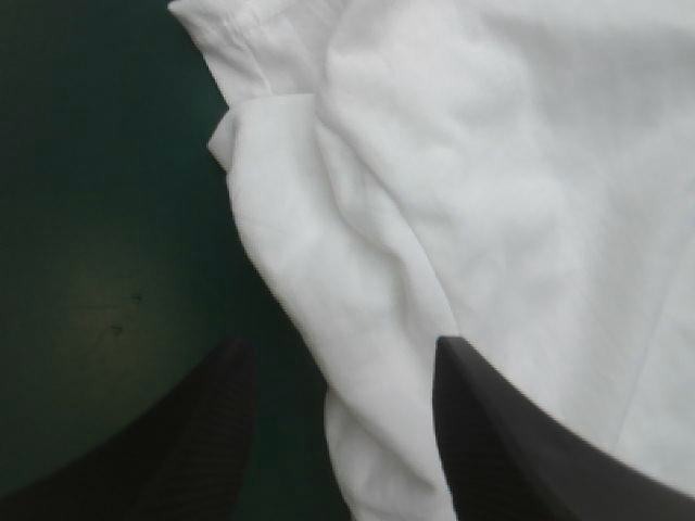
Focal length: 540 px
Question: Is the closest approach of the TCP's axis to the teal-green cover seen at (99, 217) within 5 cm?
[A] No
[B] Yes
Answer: A

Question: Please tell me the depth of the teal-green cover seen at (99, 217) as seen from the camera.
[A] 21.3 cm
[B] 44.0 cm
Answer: A

